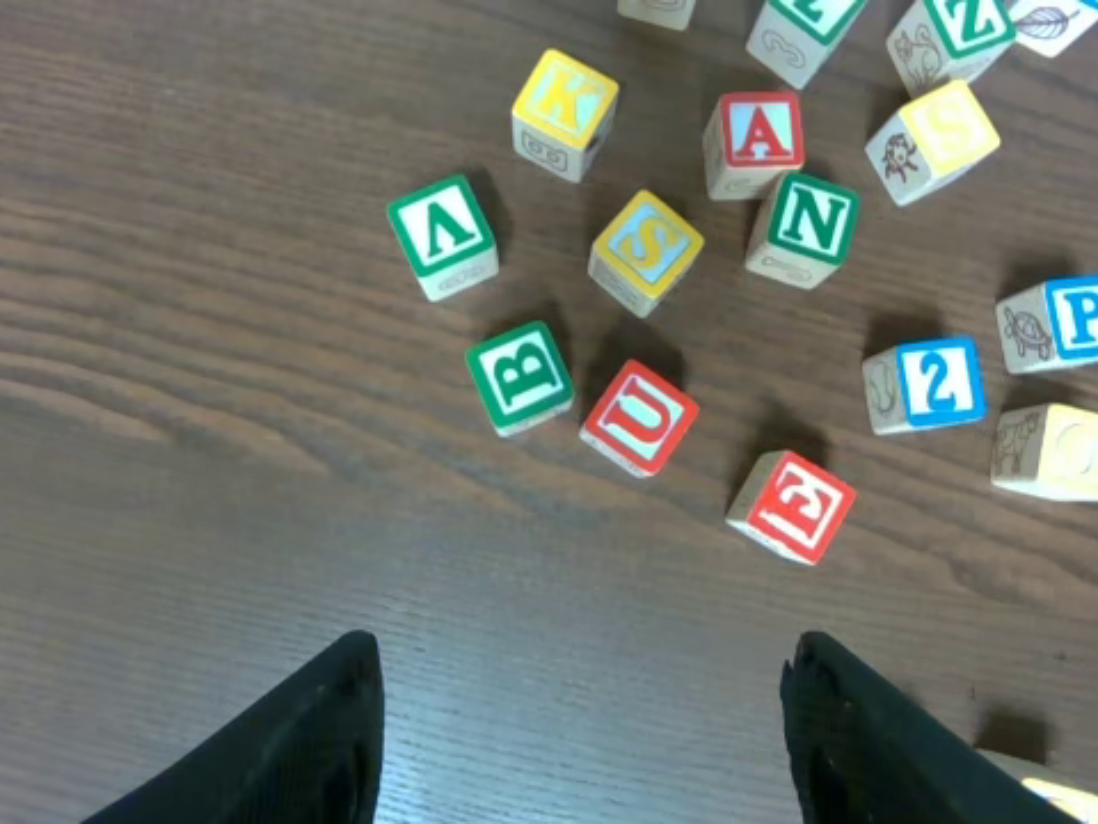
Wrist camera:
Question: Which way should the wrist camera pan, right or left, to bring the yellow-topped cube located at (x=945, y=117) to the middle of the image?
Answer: right

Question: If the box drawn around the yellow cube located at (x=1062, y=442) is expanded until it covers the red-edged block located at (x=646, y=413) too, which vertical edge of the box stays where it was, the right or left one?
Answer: right

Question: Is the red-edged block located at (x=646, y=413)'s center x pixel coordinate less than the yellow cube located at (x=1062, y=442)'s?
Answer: yes

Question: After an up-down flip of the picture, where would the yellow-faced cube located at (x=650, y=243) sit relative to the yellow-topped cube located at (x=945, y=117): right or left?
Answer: left

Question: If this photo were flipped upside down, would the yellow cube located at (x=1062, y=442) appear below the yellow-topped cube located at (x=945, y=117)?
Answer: no

